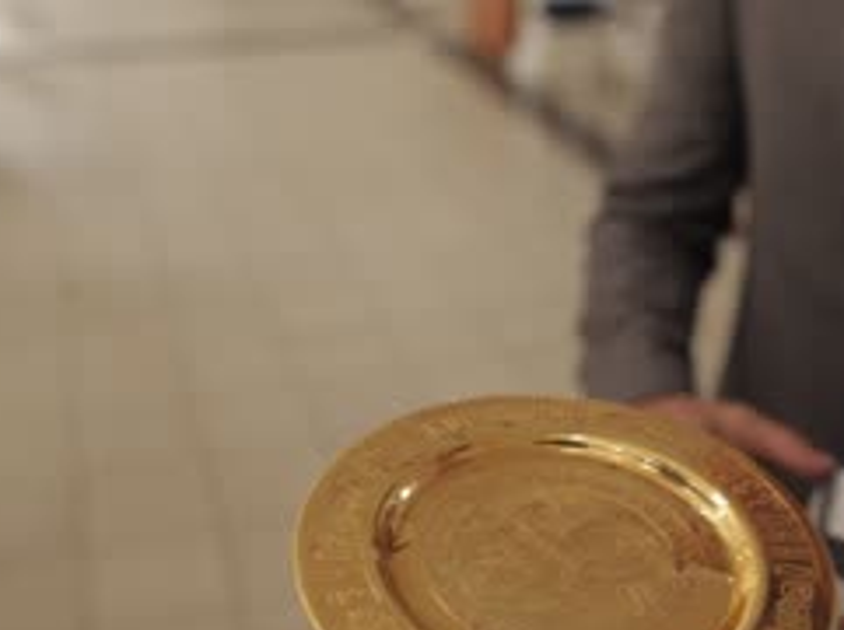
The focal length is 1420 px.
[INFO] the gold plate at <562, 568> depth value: 41 cm
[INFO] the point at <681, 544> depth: 42 cm
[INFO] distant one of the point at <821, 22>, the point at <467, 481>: The point at <821, 22>
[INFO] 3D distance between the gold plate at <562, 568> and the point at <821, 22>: 25 cm
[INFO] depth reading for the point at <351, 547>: 40 cm
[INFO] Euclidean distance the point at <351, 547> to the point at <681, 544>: 10 cm
